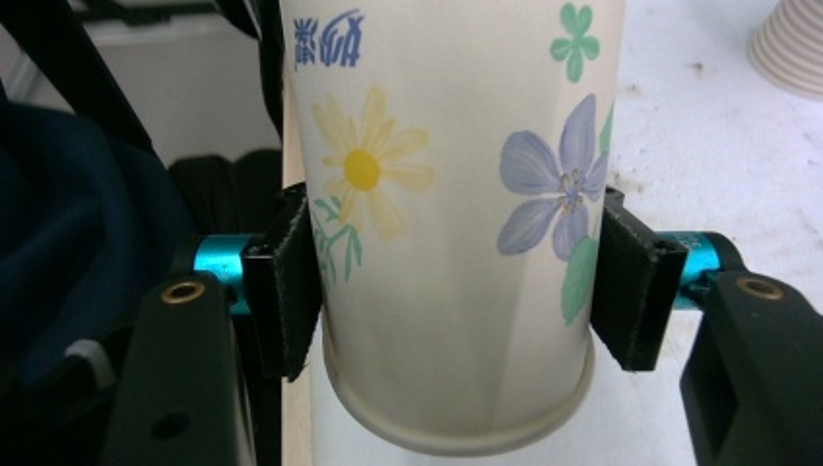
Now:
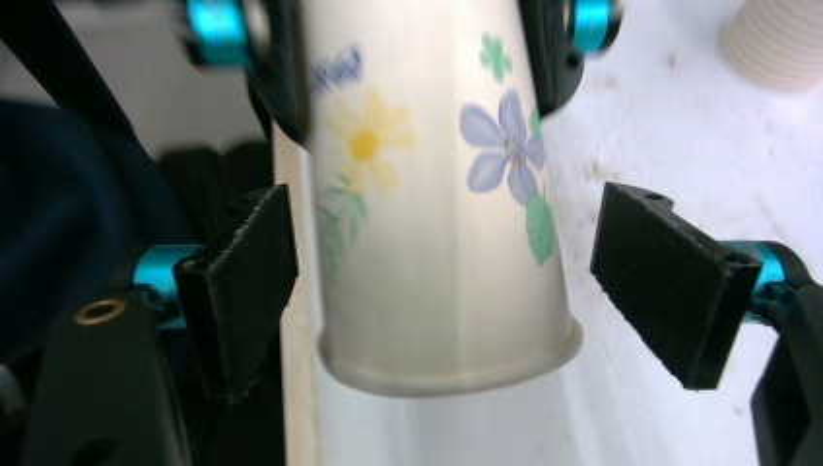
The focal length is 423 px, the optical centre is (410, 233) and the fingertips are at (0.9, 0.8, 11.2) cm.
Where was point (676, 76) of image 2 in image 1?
[704, 83]
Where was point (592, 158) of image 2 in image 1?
[614, 168]
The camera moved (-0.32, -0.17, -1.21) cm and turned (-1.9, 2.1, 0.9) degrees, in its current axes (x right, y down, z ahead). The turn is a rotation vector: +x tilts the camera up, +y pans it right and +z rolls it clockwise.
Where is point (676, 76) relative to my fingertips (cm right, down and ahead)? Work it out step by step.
Same point in image 1: (704, 83)
Lens distortion: small
Without the rotation = (704, 83) rotated by (1.9, -2.1, -0.9) degrees = (683, 66)
Shift in y = 66 - 76 = -10 px
Pixels from centre = 66 - 233 = -167 px
Depth = (focal length * move down - pixels from centre * move ahead) / shift = (423 * (-0.17) - (-167) * (-1.21)) / (-10) = (-71.91 - 202.07) / (-10) = -273.98 / (-10) = 27.4 cm
Right of the camera ~ 17.5 cm
Down from the camera ~ -10.3 cm
From the fingertips = (right, down, depth) - fingertips = (17.5, -10.3, 27.4) - (0.9, 0.8, 11.2) = (16.6, -11.1, 16.2) cm
Between the fingers? no
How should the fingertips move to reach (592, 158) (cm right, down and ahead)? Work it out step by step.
Same point in image 1: (614, 168)
Lens distortion: small
Without the rotation = (614, 168) rotated by (1.9, -2.1, -0.9) degrees = (595, 152)
Shift in y = 152 - 158 = -6 px, too small to triangulate
Depth by eye ~ 25.3 cm
Right of the camera ~ 11.0 cm
Down from the camera ~ -4.6 cm
From the fingertips = (right, down, depth) - fingertips = (11.0, -4.6, 25.3) - (0.9, 0.8, 11.2) = (10.1, -5.4, 14.1) cm
Between the fingers? no
